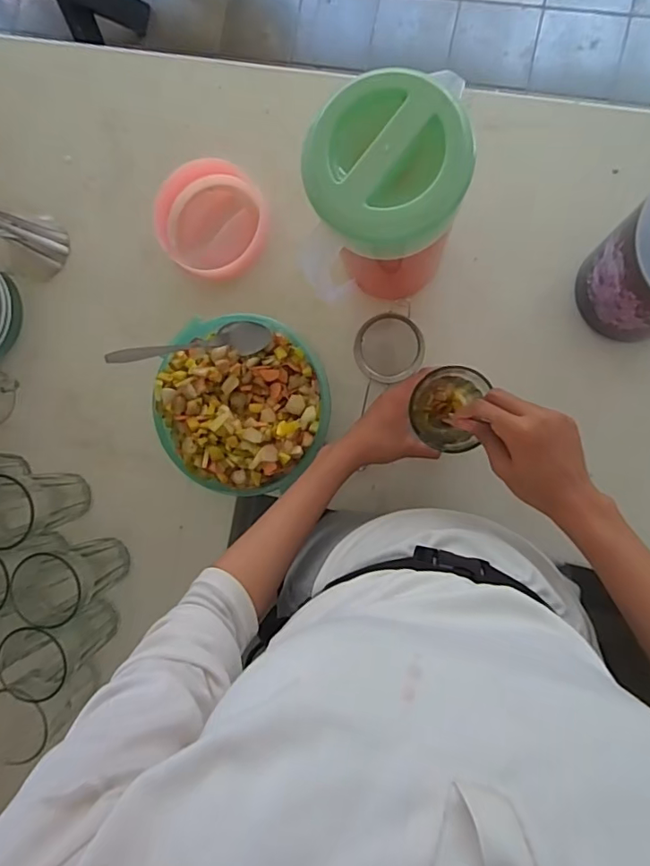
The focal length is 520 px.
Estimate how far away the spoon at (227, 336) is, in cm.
57.6
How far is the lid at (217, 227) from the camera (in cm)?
63.1
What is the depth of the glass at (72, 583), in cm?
60.2
